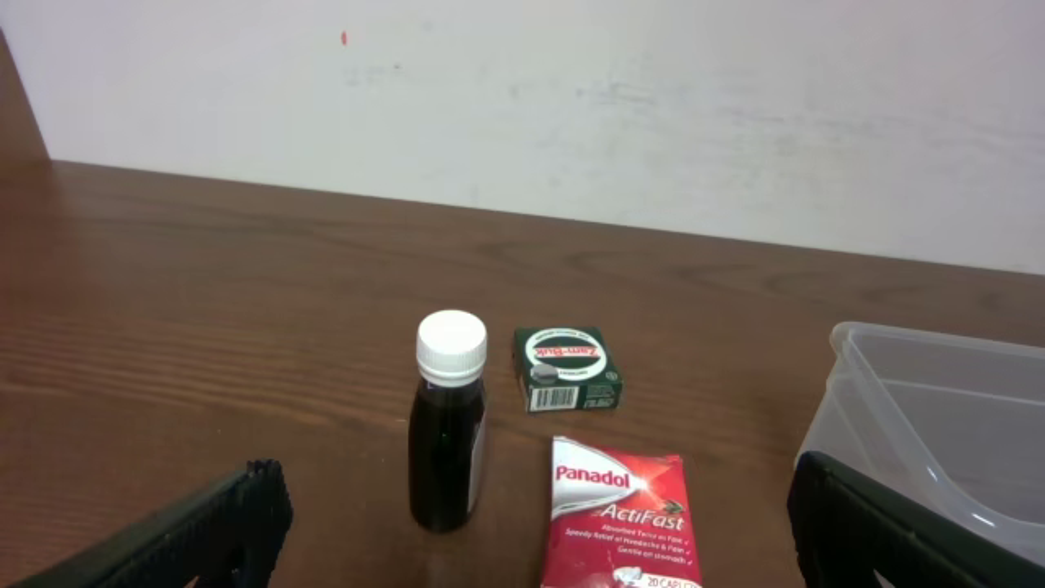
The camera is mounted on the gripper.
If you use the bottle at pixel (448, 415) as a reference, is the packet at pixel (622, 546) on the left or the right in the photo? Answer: Right
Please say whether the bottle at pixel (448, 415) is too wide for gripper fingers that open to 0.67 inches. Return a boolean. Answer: True
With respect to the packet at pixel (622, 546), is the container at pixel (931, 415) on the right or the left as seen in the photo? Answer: Right
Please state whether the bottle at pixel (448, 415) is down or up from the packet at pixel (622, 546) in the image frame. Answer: Up
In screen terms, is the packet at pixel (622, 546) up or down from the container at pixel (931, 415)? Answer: Down
